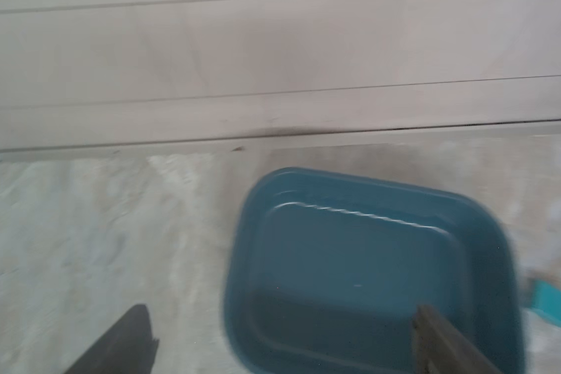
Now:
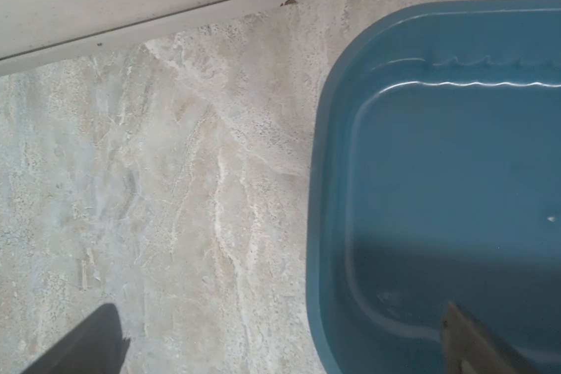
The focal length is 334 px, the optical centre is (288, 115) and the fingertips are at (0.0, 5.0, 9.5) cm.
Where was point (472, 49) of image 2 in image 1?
[324, 191]
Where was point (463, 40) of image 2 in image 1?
[319, 186]
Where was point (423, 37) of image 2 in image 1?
[299, 182]
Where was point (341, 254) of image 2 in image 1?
[246, 298]
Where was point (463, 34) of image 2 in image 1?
[318, 182]
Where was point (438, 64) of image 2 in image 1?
[309, 195]
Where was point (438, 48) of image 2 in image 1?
[307, 188]
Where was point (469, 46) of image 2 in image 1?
[322, 190]
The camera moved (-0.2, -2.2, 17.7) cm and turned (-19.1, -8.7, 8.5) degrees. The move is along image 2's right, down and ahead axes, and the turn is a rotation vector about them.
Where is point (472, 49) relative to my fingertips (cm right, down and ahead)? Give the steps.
In image 1: (324, 191)
Lens distortion: small
With the camera's turn undone = (324, 191) rotated by (19.1, 8.7, -8.5) degrees = (379, 69)
Parallax in x = 379 - 472 = -93 px
Pixels from centre = 379 - 288 = 91 px
Depth = (focal length · move right - pixels from centre · move ahead) / parallax = (334 · (-0.2) - 91 · 17.7) / (-93) = (-66.8 - 1610.7) / (-93) = -1677.5 / (-93) = 18.0 cm
Right of the camera ≈ 9.9 cm
Down from the camera ≈ -3.3 cm
From the fingertips = (right, down, depth) - fingertips = (9.9, -3.3, 18.0) - (0.0, 5.0, 9.5) = (9.9, -8.3, 8.5) cm
Between the fingers? no
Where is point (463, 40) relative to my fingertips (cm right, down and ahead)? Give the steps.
In image 1: (319, 186)
Lens distortion: small
With the camera's turn undone = (319, 186) rotated by (19.1, 8.7, -8.5) degrees = (373, 65)
Parallax in x = 373 - 463 = -90 px
Pixels from centre = 373 - 288 = 85 px
Depth = (focal length · move right - pixels from centre · move ahead) / parallax = (334 · (-0.2) - 85 · 17.7) / (-90) = (-66.8 - 1504.5) / (-90) = -1571.3 / (-90) = 17.5 cm
Right of the camera ≈ 9.2 cm
Down from the camera ≈ -3.7 cm
From the fingertips = (right, down, depth) - fingertips = (9.2, -3.7, 17.5) - (0.0, 5.0, 9.5) = (9.2, -8.7, 8.0) cm
Between the fingers? no
